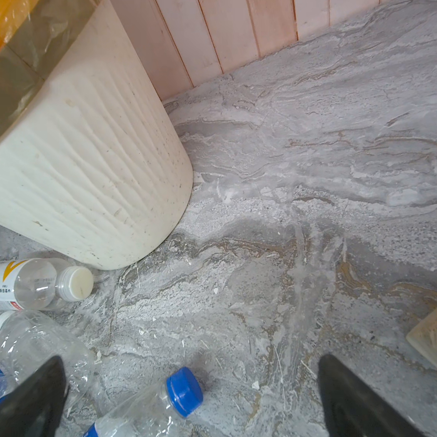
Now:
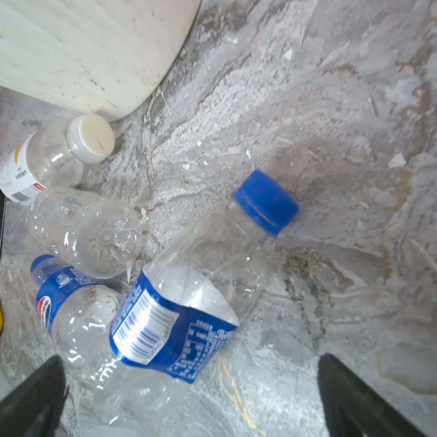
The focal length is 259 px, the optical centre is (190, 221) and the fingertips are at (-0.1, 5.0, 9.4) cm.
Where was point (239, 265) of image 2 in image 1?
[160, 432]
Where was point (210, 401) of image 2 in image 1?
out of view
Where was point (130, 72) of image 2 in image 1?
[120, 254]
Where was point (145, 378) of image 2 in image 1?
out of view
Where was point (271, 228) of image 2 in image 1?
[183, 412]
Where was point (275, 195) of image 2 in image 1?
[189, 392]
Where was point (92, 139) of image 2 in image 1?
[77, 287]
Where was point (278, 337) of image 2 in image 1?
out of view
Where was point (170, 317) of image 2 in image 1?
out of view
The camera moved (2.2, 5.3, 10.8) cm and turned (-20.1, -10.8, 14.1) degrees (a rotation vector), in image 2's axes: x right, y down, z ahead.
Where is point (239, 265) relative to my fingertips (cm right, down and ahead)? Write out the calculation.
Match in image 1: (160, 432)
Lens distortion: small, but non-square pixels can throw off triangulation
Depth ~ 16.0 cm
Right of the camera = (x - centre x) * depth / focal length = (239 - 190) * 16.0 / 259 = 3.0 cm
Down from the camera = (y - centre y) * depth / focal length = (265 - 221) * 16.0 / 259 = 2.7 cm
Offset = (right, down, depth) - fingertips = (3.0, 2.7, 16.0) - (-0.1, 5.0, 9.4) = (3.1, -2.3, 6.6) cm
Is that point where the fingertips would close? no
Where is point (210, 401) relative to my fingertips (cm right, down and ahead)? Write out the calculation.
Match in image 1: out of view, so can't triangulate
Depth ~ 16.9 cm
Right of the camera ~ 1.4 cm
Down from the camera ~ 11.0 cm
Offset = (right, down, depth) - fingertips = (1.4, 11.0, 16.9) - (-0.1, 5.0, 9.4) = (1.5, 6.0, 7.5) cm
Is that point where the fingertips would close? no
